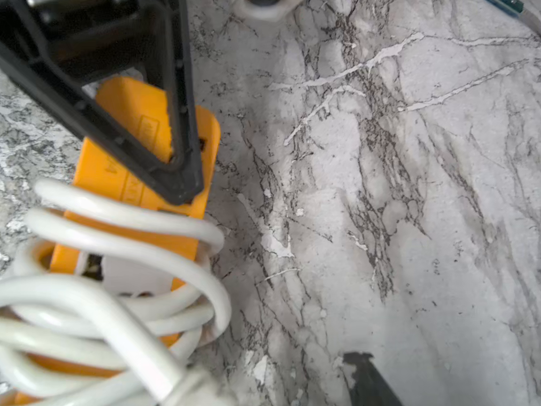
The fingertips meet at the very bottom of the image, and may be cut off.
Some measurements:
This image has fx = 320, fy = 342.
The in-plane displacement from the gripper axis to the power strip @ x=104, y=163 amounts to 7.1 centimetres to the left and 4.5 centimetres up.
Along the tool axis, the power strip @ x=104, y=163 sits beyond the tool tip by 5.5 centimetres.
